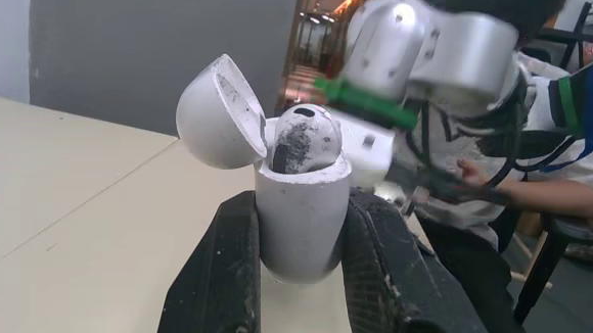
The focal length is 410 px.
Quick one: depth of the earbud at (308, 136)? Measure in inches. The distance from the camera to the earbud at (308, 136) is 3.2 in.
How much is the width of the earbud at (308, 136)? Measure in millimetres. In reality, the earbud at (308, 136) is 14 mm wide.
